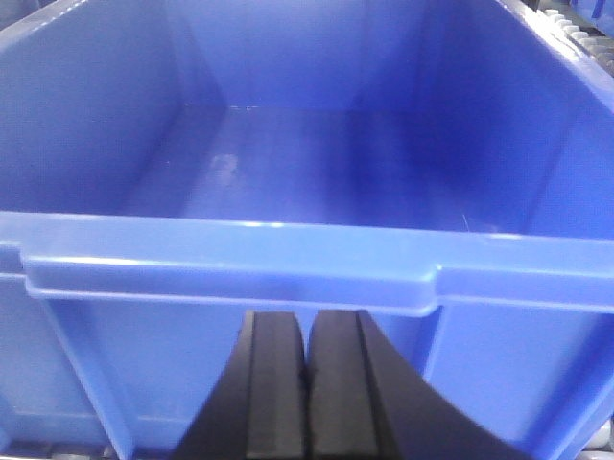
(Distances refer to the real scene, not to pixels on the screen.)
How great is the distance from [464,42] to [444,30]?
8.4 cm

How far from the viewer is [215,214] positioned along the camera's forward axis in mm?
424

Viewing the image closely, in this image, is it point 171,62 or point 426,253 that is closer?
point 426,253

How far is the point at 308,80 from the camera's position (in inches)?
22.94

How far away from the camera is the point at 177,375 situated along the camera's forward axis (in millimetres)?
192

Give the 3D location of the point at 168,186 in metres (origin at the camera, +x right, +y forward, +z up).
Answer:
(-0.132, 0.458, 0.027)

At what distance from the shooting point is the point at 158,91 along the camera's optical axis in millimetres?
517

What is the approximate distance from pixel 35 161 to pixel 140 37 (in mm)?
215

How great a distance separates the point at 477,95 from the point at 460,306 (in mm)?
315

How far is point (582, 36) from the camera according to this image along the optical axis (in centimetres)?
84.2

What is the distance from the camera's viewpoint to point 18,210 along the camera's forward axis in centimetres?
28.7

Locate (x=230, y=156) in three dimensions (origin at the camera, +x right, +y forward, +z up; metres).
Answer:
(-0.080, 0.507, 0.062)

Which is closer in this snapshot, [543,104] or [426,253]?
[426,253]

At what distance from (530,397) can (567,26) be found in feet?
2.969

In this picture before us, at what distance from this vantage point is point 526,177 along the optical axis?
1.030 feet

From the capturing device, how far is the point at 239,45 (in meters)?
0.562

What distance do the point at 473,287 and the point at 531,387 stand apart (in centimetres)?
7.9

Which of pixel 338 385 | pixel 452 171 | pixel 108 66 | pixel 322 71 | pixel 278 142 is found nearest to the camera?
pixel 338 385

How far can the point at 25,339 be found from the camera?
0.606ft

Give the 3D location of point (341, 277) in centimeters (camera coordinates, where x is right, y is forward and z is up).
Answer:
(1.0, 13.5, -1.8)

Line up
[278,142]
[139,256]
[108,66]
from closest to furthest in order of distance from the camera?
[139,256]
[108,66]
[278,142]

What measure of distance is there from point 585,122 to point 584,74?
29 mm
